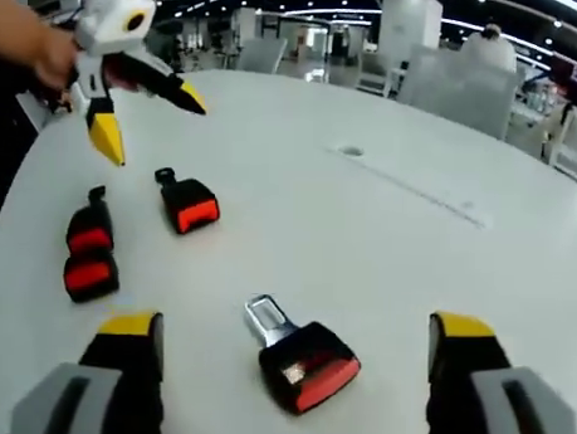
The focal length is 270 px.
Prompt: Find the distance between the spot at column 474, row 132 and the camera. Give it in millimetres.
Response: Roughly 648 mm.

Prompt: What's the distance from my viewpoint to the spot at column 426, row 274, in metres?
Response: Roughly 0.216 m.

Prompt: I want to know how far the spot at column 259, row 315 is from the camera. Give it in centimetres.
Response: Roughly 17.4 cm.

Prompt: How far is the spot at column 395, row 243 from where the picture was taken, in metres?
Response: Roughly 0.250 m.

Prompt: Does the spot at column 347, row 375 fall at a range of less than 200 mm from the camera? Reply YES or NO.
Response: YES.

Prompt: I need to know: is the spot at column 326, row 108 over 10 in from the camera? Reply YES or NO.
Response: YES.

